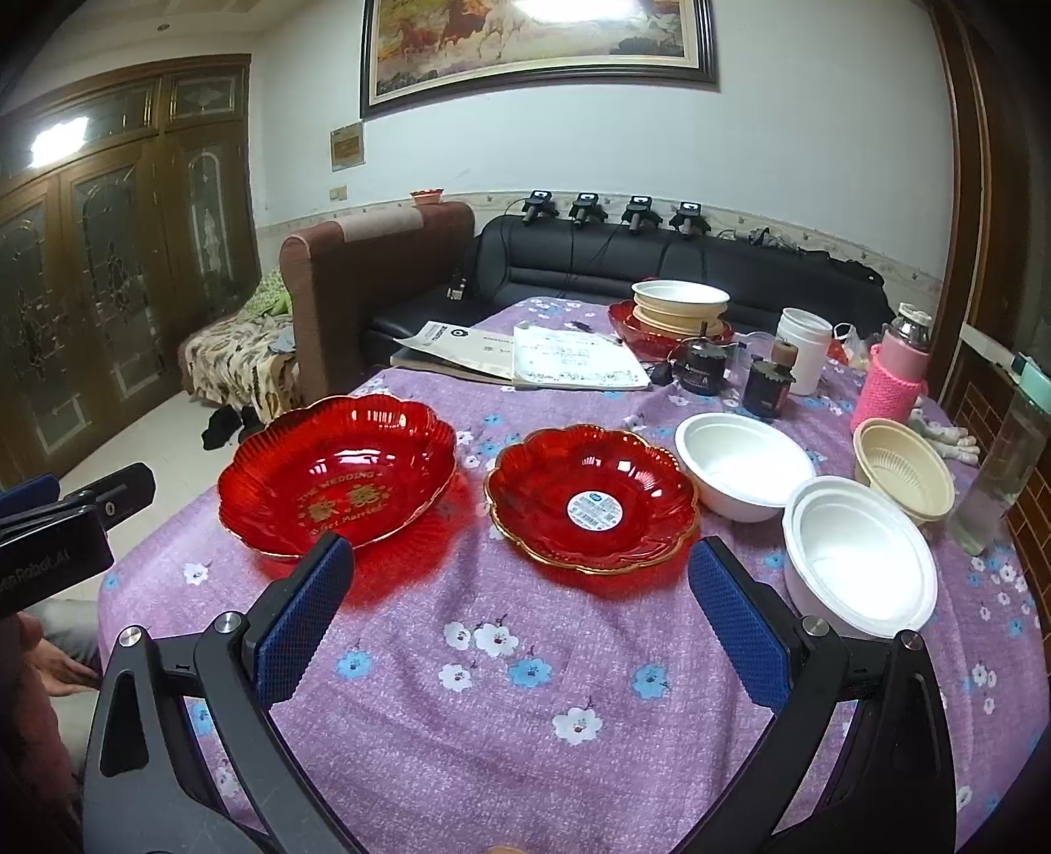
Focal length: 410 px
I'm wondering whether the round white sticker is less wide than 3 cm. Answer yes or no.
No.
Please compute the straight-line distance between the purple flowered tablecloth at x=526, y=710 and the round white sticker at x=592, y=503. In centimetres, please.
approx 17.5 cm
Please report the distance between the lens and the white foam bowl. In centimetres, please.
Depth: 33.7 cm.
